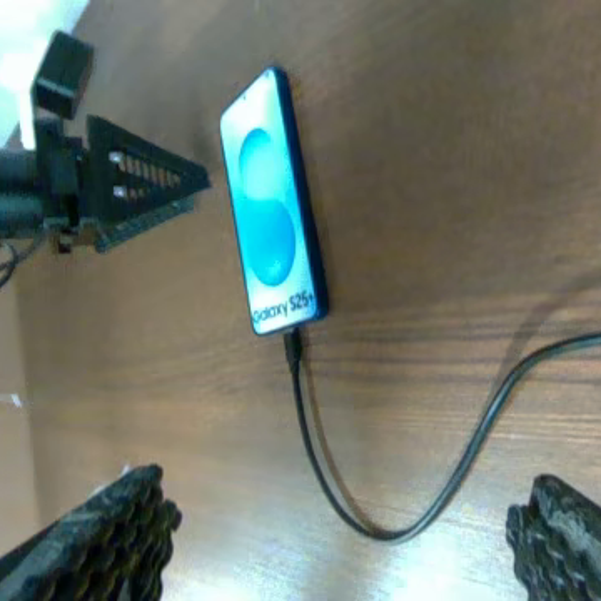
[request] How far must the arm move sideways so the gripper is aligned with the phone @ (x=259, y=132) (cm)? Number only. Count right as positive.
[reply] -5.9
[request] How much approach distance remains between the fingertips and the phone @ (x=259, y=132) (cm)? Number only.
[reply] 28.8
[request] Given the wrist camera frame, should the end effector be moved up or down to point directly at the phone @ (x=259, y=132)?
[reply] up
